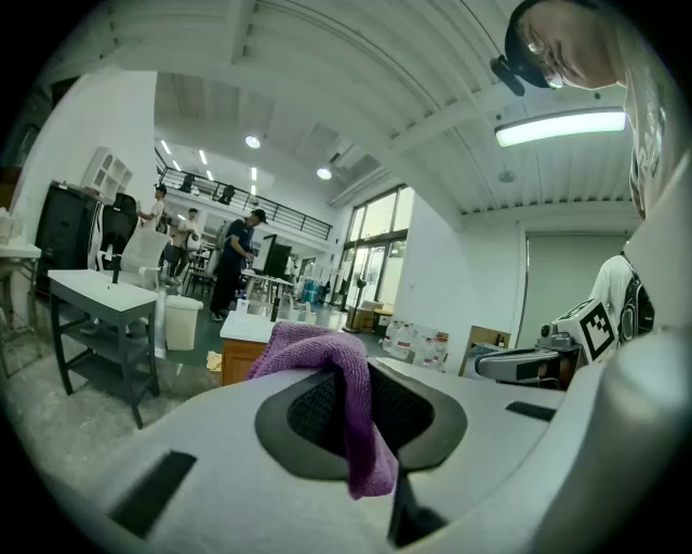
What's the camera depth reading for the purple cloth at <357, 394>? Reply in plain English.
Approximately 8 centimeters.
Estimate the distance between the camera and the spot at <469, 256>. Reply in plain English.
I'd say 251 centimeters.
whats closer to the camera the spot at <366, 289> or the spot at <342, 282>
Reply in plain English.
Looks like the spot at <366, 289>.
Is the spot at <349, 225> in front of the spot at <225, 253>, as seen from the camera? (Y/N)
N.
Which would the camera see as farther away: the spot at <435, 265> or the spot at <473, 226>? Reply in plain English.
The spot at <435, 265> is further.
Judging from the image, how far is the purple cloth at <357, 394> from the spot at <349, 225>? Reply in plain English.
~722 centimeters
